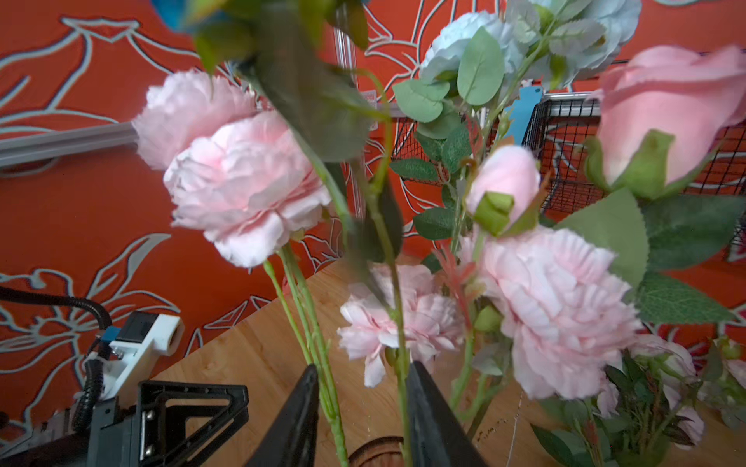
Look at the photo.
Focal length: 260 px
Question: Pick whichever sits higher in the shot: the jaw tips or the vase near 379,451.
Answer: The jaw tips

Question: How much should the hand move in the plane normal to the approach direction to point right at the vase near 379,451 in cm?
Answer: right: 1.3, down: 14.5

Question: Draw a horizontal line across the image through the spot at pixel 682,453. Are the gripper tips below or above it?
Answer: Above

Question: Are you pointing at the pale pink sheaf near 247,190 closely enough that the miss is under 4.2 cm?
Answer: No

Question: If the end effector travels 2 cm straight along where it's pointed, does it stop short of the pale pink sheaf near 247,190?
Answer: Yes

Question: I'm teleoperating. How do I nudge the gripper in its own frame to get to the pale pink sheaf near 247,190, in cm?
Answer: left: 4.7, up: 5.1, forward: 4.2

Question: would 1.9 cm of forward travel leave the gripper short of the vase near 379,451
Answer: Yes

